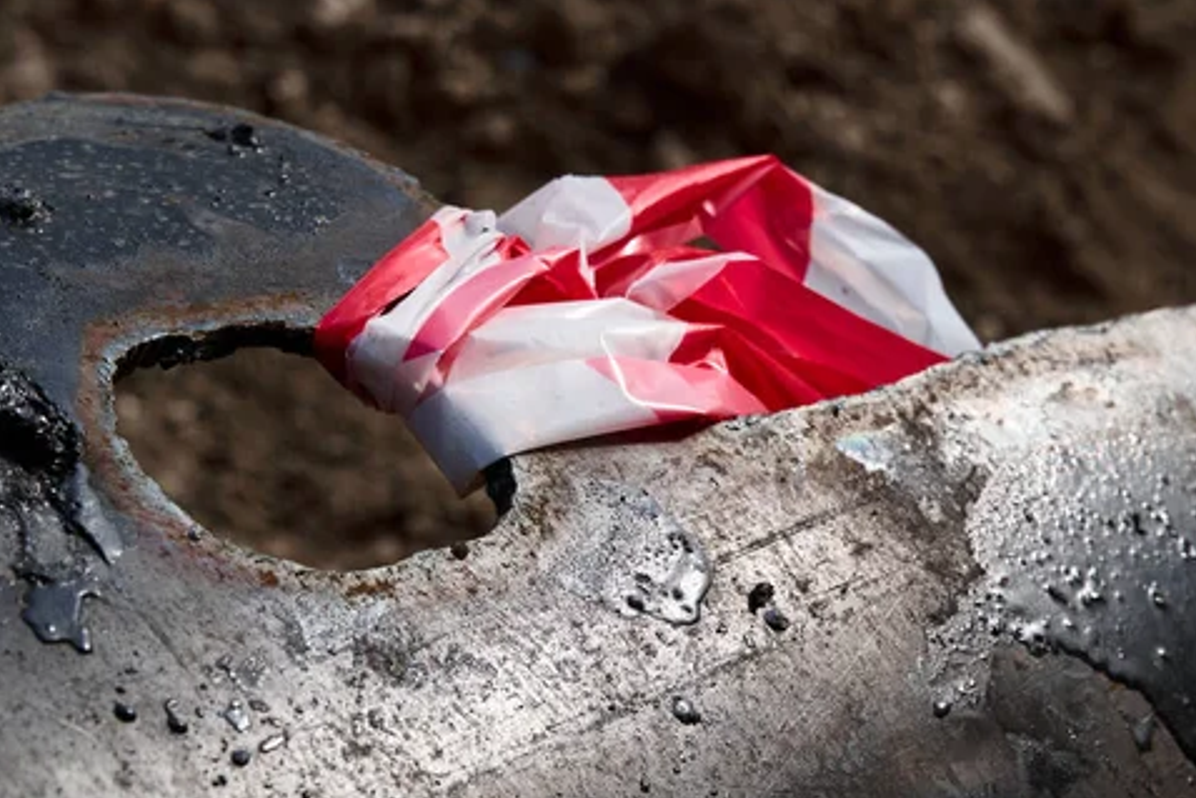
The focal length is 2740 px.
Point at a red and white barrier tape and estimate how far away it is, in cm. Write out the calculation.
Pixel: (636, 308)
Edge pixels: (316, 343), (937, 278)
Span in the image = sqrt((937 - 316)**2 + (343 - 278)**2) = 624 px
True span ~ 19.0 cm
Distance from the camera = focal length * true span / span in the image = 2740 * 19.0 / 624 = 83.4 cm
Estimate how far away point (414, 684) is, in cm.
70.3
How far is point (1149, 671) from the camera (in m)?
0.800
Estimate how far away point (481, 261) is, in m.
0.817
